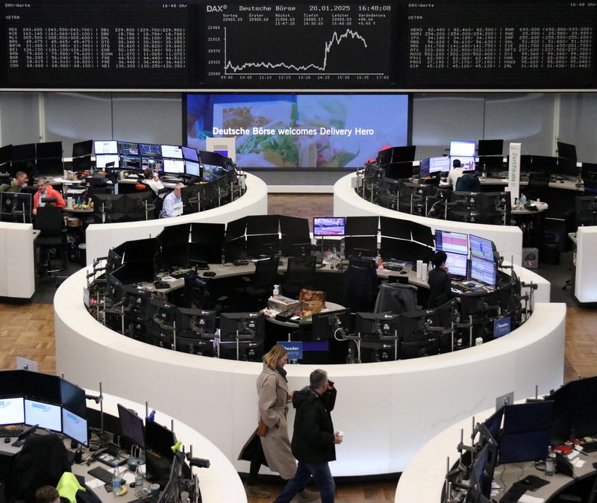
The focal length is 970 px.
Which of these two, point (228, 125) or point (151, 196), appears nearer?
point (151, 196)

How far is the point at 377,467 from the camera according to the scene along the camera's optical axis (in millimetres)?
7277

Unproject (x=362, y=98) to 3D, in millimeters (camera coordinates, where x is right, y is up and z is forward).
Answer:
(1156, 2779, 17547)

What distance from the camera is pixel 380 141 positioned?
1778 cm

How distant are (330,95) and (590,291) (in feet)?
24.6

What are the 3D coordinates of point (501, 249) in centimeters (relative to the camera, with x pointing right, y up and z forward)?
(236, 2, 1127)

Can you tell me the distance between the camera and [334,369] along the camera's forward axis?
7.16m

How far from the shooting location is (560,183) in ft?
48.9

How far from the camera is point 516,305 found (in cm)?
846

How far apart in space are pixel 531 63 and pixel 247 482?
11082mm

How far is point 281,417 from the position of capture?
6801mm

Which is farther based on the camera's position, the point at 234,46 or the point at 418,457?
the point at 234,46

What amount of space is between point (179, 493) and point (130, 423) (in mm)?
932

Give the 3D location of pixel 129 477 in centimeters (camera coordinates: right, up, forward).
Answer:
(-104, -139, 596)

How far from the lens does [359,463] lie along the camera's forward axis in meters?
7.25

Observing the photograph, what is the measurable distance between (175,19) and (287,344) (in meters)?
10.2

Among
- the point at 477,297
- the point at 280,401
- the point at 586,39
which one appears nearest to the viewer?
the point at 280,401

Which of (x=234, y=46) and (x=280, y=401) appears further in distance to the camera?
(x=234, y=46)

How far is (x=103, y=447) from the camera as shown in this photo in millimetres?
6340

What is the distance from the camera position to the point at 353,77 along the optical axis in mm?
16438

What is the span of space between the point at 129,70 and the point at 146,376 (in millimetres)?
10098

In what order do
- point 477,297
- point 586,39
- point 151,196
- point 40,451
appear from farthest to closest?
point 586,39 → point 151,196 → point 477,297 → point 40,451

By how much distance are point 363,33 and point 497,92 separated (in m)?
2.48
